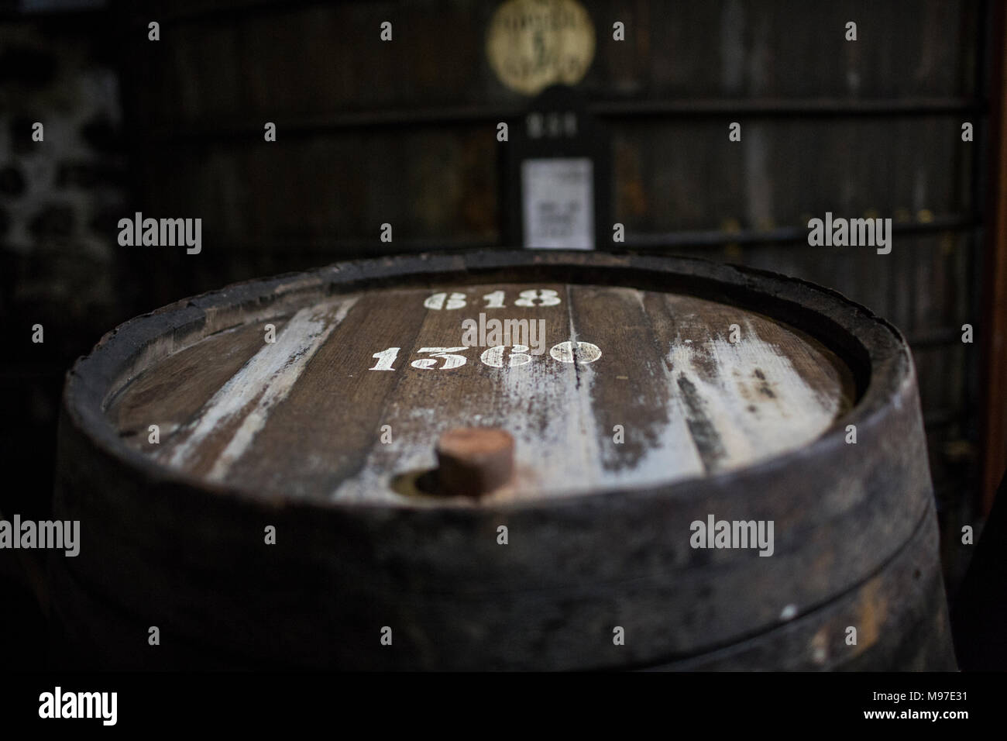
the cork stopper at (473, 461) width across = 5 cm
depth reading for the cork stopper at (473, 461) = 83 cm
